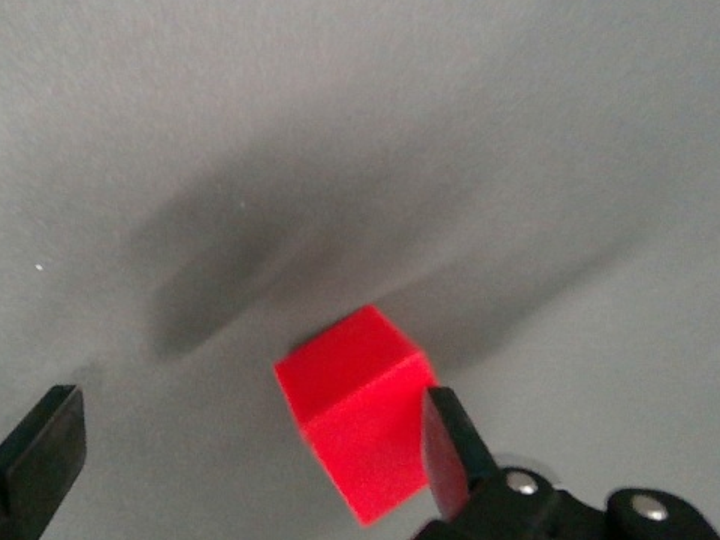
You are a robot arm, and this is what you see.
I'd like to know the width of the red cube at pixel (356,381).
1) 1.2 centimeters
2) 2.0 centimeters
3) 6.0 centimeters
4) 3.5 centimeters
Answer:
4) 3.5 centimeters
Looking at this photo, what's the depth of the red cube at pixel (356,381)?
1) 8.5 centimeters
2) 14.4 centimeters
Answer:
2) 14.4 centimeters
